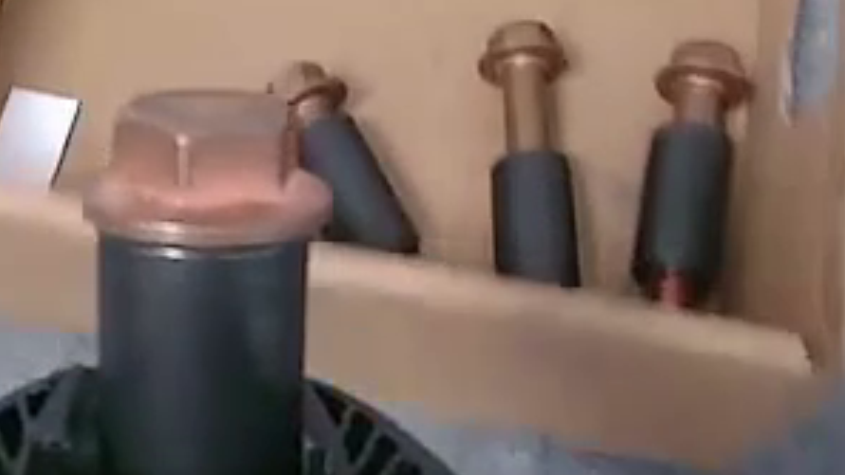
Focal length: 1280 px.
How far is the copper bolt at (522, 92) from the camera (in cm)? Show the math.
True size ≈ 3.0 cm
Edges: (522, 21), (522, 149)
Apparent size = 149 − 21 = 128 px
Depth = focal length × true size ÷ apparent size = 1280 × 3.0 ÷ 128 = 30.0 cm
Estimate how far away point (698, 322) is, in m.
0.209
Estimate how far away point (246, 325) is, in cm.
11.3
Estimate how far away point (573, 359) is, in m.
0.227
